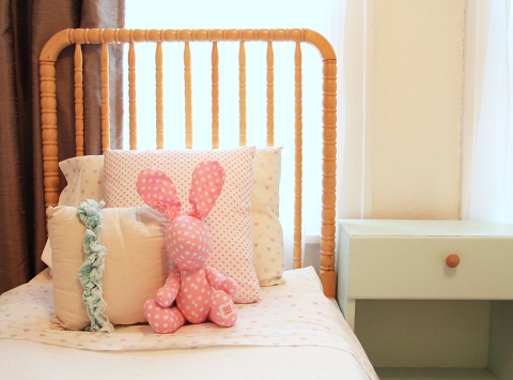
Query: Compute the depth of the wooden crib headboard in camera coordinates. No need to be exact. Use a full sentence.
Result: Looking through the camera, the wooden crib headboard is about 2.1 m away.
Query: Compute the depth of the pink stuffed bunny in camera coordinates. No need to be exact. Use a full sentence.
Result: The pink stuffed bunny sits 1.6 m from the camera.
Query: How long is the wooden crib headboard physically? No need to be exact. Use a full sentence.
Result: Judging from the image, the wooden crib headboard is about 1.0 m long.
Query: How long is the pink polka dot pillow located at (218, 218), as best you can tell? No need to be exact. Use a full sentence.
Result: Measured end to end, the pink polka dot pillow located at (218, 218) is approximately 0.6 m.
Query: Determine the distance from the wooden crib headboard located at (191, 38) to the pink polka dot pillow located at (218, 218). No need to be exact. Use a full sentence.
Result: In the real scene, the wooden crib headboard located at (191, 38) and the pink polka dot pillow located at (218, 218) are separated by 0.6 m, point to point.
Query: What's the physical length of the headboard top rail located at (181, 36)? No need to be exact. Use a full sentence.
Result: The physical length of the headboard top rail located at (181, 36) comes to roughly 0.9 m.
Query: How far back from the lens is the pink polka dot pillow located at (218, 218)? No need to be exact. Use a full sentence.
Result: From the viewpoint of this photo, the pink polka dot pillow located at (218, 218) is 1.9 m away.
